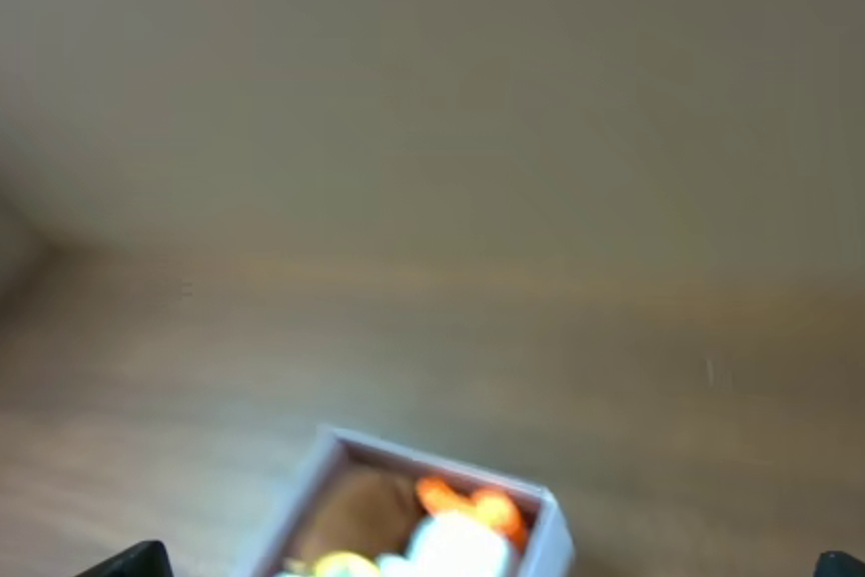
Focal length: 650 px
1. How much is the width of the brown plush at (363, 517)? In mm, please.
Roughly 83 mm.
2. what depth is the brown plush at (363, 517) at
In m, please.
I'd say 0.464 m.
